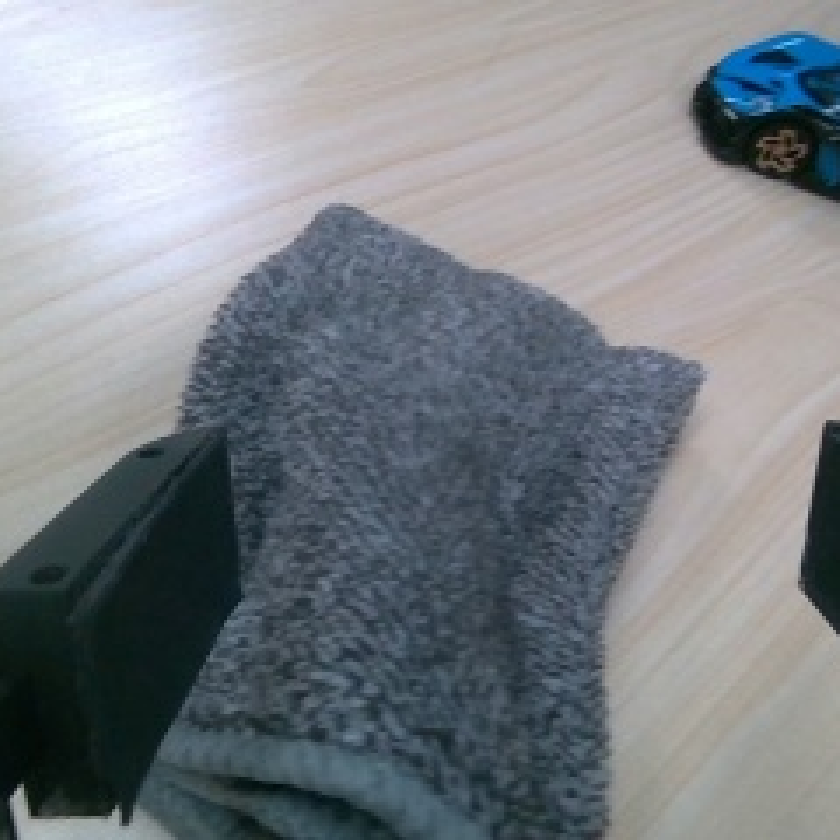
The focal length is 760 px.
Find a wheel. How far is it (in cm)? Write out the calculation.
Pixel: (778, 141)
Edges: (747, 148), (813, 148)
Size in pixels = 813 - 747 = 66 px
Physical size ≈ 2.2 cm
Distance from the camera = focal length * physical size / size in pixels = 760 * 2.2 / 66 = 25.3 cm
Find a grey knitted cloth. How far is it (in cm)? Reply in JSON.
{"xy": [449, 432], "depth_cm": 13.4}
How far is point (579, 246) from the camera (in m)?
0.237
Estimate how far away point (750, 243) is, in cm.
25.2
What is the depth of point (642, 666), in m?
0.160
